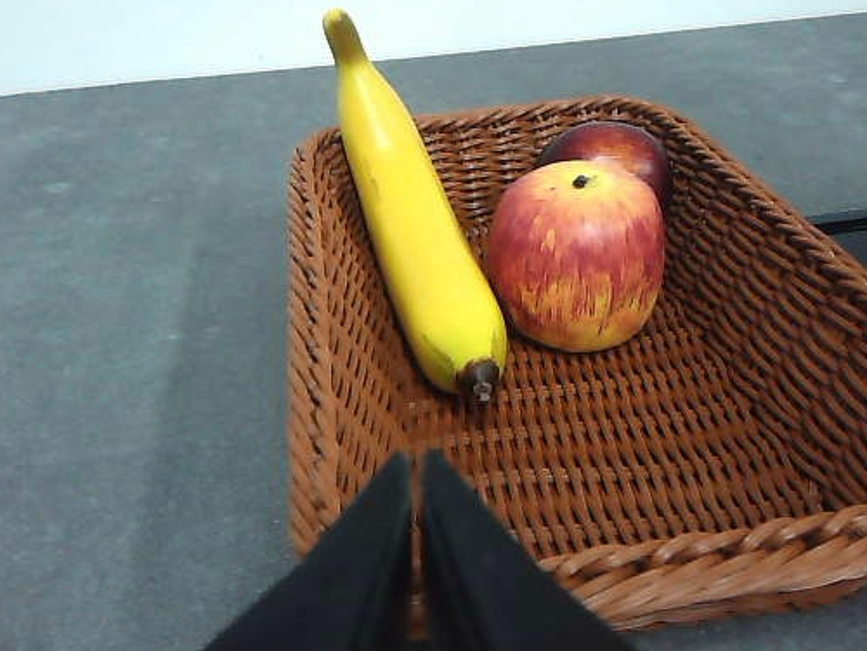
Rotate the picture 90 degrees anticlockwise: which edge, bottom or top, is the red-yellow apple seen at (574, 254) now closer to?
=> top
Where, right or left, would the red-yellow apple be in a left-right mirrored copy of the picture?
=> left
